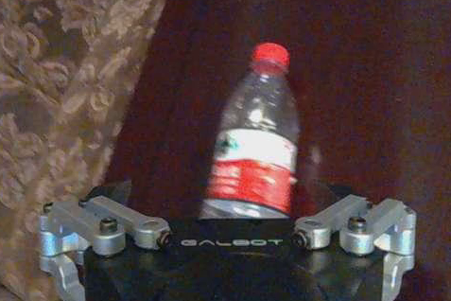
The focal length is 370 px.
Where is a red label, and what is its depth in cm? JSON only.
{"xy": [254, 181], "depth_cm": 27.6}
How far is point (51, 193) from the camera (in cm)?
110.3
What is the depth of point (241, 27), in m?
0.44
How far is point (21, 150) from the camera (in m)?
1.21
